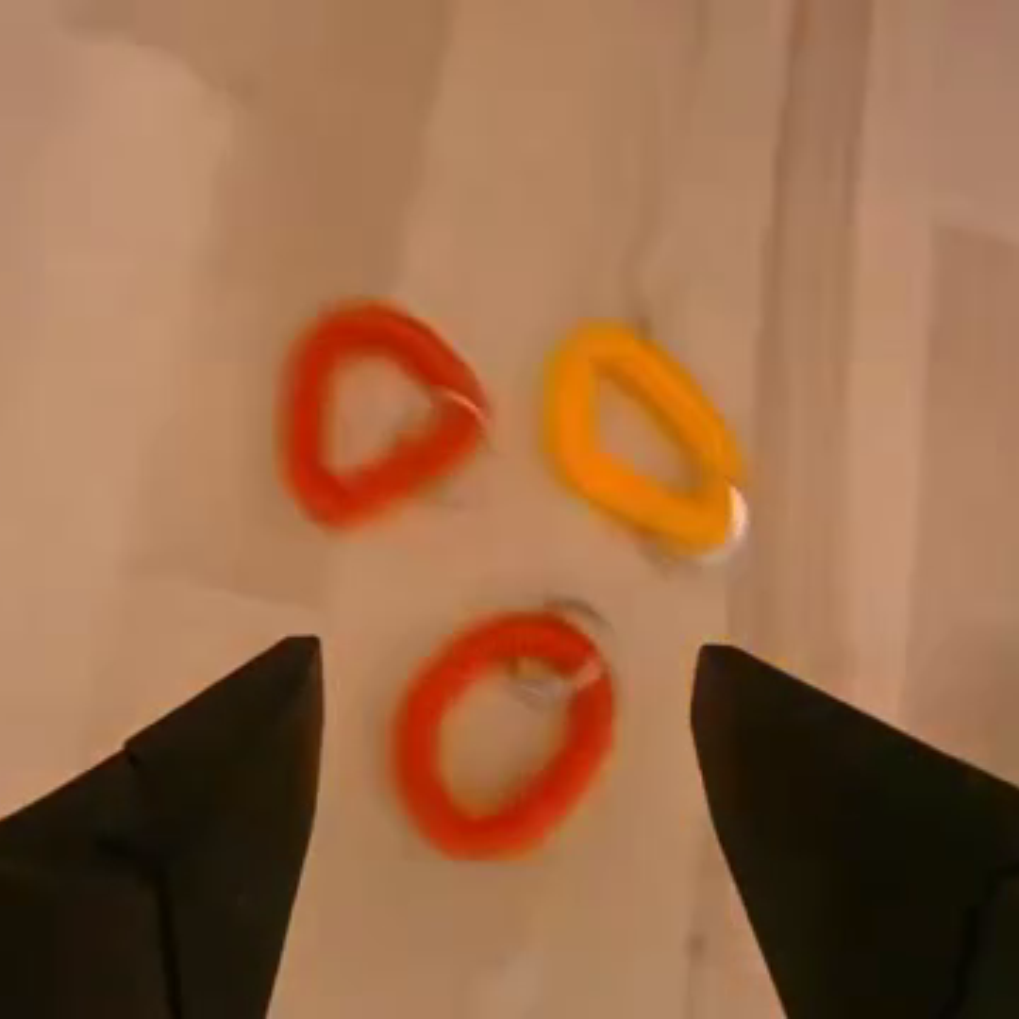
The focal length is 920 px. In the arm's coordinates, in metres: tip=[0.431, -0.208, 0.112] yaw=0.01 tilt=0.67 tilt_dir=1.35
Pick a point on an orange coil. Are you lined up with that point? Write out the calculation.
Orange coil: pixel (641, 440)
Where the gripper would land if lowered straight down: (387, 734)
Offset right in the image ≈ 0.058 m
Offset up in the image ≈ 0.067 m
Image right, in the arm's axes = (cos(yaw), sin(yaw)) = (cos(0.01), sin(0.01)) = (1.000, 0.010)
Image up, in the arm's axes = (-sin(yaw), cos(yaw)) = (-0.010, 1.000)
Move = offset right * image right + offset up * image up = 0.058 * (1.000, 0.010) + 0.067 * (-0.010, 1.000) = (0.057, 0.068) m
Target = tip + move = (0.431, -0.208) + (0.057, 0.068) = (0.488, -0.140) m
Length of the move = sqrt(0.057^2 + 0.068^2) = 0.089 m
Lined up (within 0.02 m)? 0.089 >= 0.02, so no
